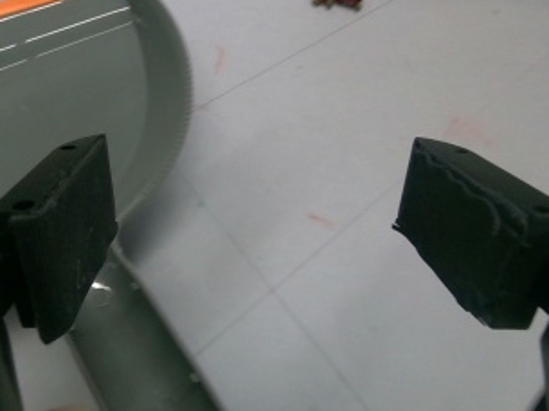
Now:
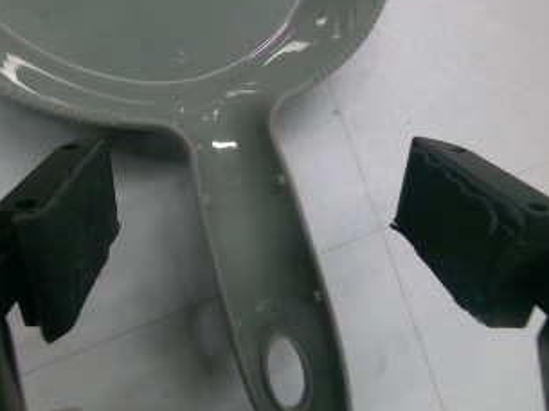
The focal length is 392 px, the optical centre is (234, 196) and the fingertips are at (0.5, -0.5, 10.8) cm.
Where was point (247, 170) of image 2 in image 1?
[113, 286]
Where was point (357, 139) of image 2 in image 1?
[226, 221]
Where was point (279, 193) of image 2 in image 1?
[140, 300]
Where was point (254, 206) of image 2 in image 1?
[125, 316]
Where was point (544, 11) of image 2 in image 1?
[350, 67]
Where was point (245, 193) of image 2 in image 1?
[115, 307]
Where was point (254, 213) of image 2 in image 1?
[127, 322]
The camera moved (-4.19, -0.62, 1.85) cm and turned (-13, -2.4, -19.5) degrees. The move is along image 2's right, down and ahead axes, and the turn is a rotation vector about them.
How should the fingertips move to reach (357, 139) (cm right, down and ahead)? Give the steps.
Same point in image 1: (226, 221)
Lens distortion: small
Without the rotation = (226, 221) rotated by (13, 2.4, 19.5) degrees = (249, 132)
Disparity in x = 249 - 357 = -108 px
Pixels from centre = 249 - 234 = 15 px
Depth = (focal length * move right - pixels from centre * move ahead) / disparity = (392 * (-4.19) - 15 * 1.85) / (-108) = (-1642.48 - 27.75) / (-108) = -1670.23 / (-108) = 15.5 cm
Right of the camera = (x - centre x) * depth / focal length = (357 - 234) * 15.5 / 392 = 4.9 cm
Down from the camera = (y - centre y) * depth / focal length = (139 - 196) * 15.5 / 392 = -2.3 cm
From the fingertips = (right, down, depth) - fingertips = (4.9, -2.3, 15.5) - (0.5, -0.5, 10.8) = (4.4, -1.8, 4.7) cm
Between the fingers? no
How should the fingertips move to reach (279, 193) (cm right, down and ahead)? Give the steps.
Same point in image 1: (140, 300)
Lens distortion: small
Without the rotation = (140, 300) rotated by (13, 2.4, 19.5) degrees = (145, 177)
Disparity in x = 145 - 279 = -134 px
Pixels from centre = 145 - 234 = -89 px
Depth = (focal length * move right - pixels from centre * move ahead) / disparity = (392 * (-4.19) - (-89) * 1.85) / (-134) = (-1642.48 - (-164.65)) / (-134) = -1477.83 / (-134) = 11.0 cm
Right of the camera = (x - centre x) * depth / focal length = (279 - 234) * 11.0 / 392 = 1.3 cm
Down from the camera = (y - centre y) * depth / focal length = (193 - 196) * 11.0 / 392 = -0.1 cm
From the fingertips = (right, down, depth) - fingertips = (1.3, -0.1, 11.0) - (0.5, -0.5, 10.8) = (0.8, 0.4, 0.2) cm
Between the fingers? yes
